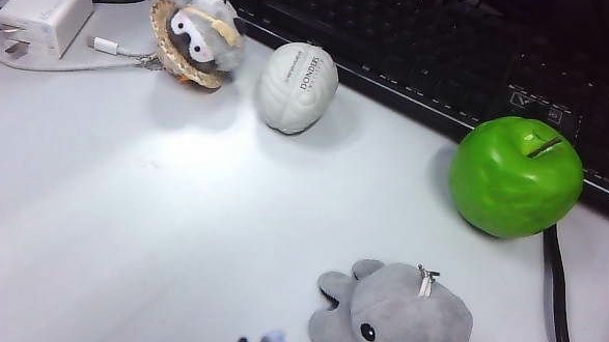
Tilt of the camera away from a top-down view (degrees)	41°
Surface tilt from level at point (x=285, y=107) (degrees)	65°
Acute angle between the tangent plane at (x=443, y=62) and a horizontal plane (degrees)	6°
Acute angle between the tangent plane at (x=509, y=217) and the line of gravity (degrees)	3°
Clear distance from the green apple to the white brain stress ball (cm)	9.6cm
